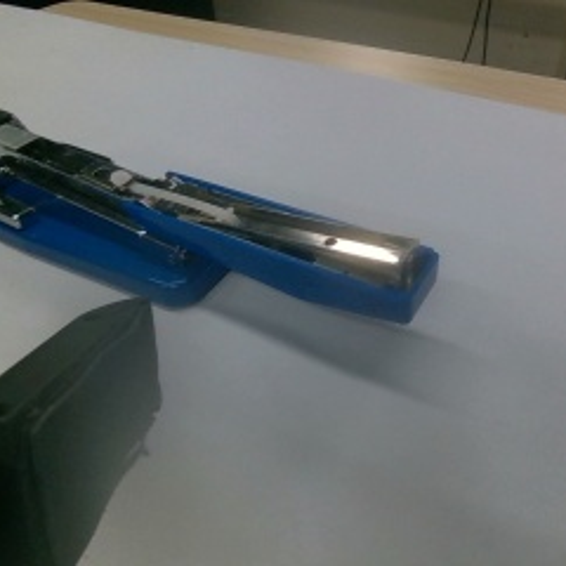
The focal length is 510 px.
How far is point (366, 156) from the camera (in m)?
0.263
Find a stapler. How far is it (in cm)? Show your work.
Position in the image: (147, 232)
Endpoints: (170, 304), (208, 183)
Span in the image = √((208 − 170)² + (304 − 183)²) = 127 px
Actual span ≈ 4.7 cm
Distance = focal length × actual span ÷ span in the image = 510 × 4.7 ÷ 127 = 18.9 cm
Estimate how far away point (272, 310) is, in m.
0.188
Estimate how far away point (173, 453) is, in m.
0.149
